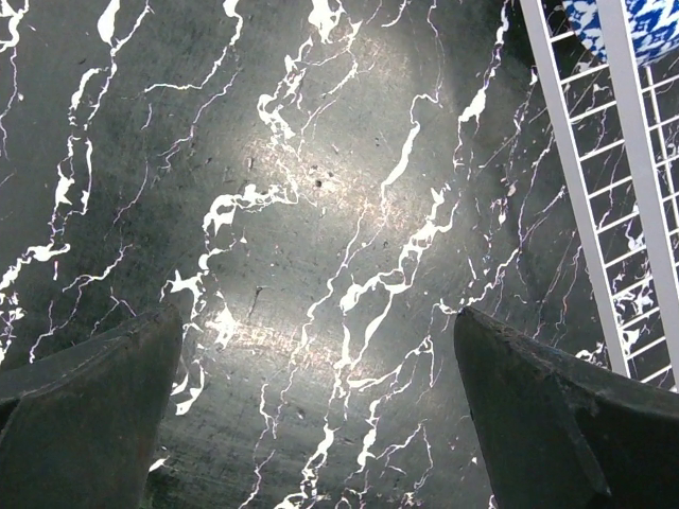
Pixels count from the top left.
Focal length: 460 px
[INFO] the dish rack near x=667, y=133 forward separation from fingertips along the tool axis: 23.8 centimeters
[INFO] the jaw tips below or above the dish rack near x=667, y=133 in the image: below
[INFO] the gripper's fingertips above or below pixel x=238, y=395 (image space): above
